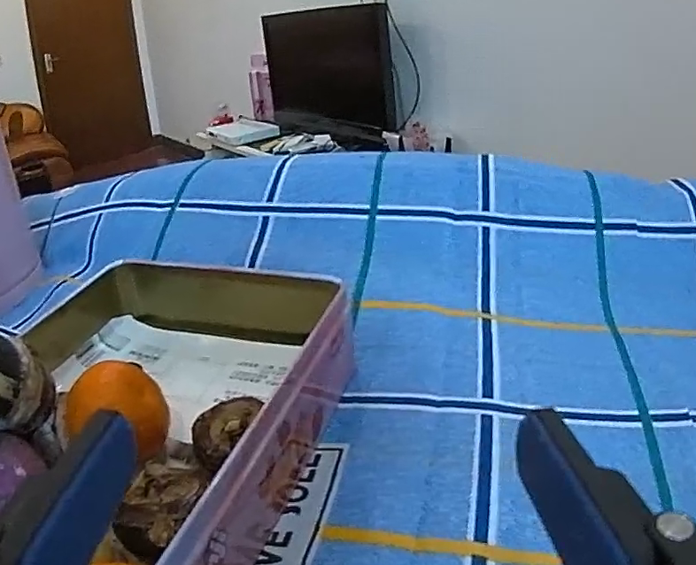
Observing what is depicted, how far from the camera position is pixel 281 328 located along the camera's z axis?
0.298 metres

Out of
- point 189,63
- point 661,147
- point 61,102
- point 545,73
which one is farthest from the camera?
point 61,102

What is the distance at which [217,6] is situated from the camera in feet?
9.071

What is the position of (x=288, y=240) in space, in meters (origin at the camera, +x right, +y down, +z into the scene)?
(-0.042, -0.029, 0.377)

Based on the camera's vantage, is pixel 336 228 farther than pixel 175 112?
No

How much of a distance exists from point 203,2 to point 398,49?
1748mm

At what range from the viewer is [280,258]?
1.216ft

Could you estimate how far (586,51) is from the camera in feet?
4.061

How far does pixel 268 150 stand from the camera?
2085mm

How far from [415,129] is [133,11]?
3.401m

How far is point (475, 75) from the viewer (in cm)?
157.3

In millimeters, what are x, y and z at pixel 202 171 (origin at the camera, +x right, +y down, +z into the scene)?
(-120, -91, 430)

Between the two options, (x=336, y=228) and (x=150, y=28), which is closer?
(x=336, y=228)

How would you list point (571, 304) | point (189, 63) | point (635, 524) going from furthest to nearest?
point (189, 63)
point (571, 304)
point (635, 524)

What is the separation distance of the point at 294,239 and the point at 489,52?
1379 millimetres

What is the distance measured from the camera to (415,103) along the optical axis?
1.825 metres

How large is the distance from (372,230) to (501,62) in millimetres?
1339

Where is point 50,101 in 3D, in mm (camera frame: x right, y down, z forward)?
(-2359, -1441, 3695)

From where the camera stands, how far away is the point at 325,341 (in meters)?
0.238

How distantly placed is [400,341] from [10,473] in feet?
0.673

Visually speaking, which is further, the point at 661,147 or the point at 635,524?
the point at 661,147

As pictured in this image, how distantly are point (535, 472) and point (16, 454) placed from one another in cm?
17.9

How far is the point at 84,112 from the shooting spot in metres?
3.910
